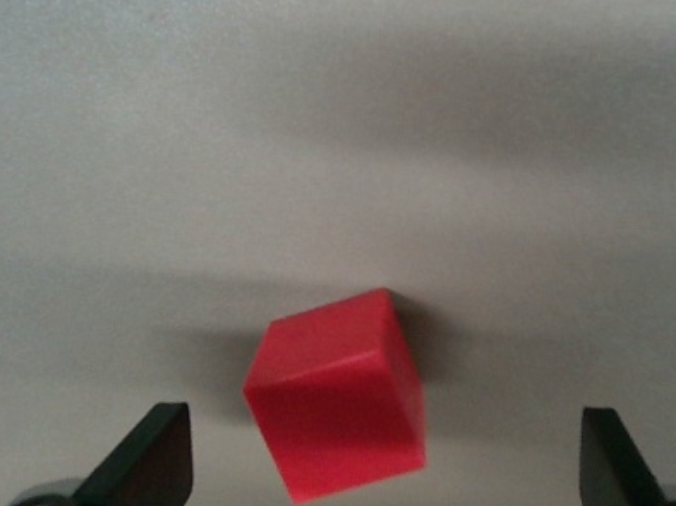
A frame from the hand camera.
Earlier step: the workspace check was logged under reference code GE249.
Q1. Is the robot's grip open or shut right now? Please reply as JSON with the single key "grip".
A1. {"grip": "open"}

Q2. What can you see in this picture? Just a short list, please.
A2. red cube, two dark gripper fingers, greyish surface

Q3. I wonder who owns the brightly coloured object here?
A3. Can't tell from the photo.

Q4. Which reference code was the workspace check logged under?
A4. GE249

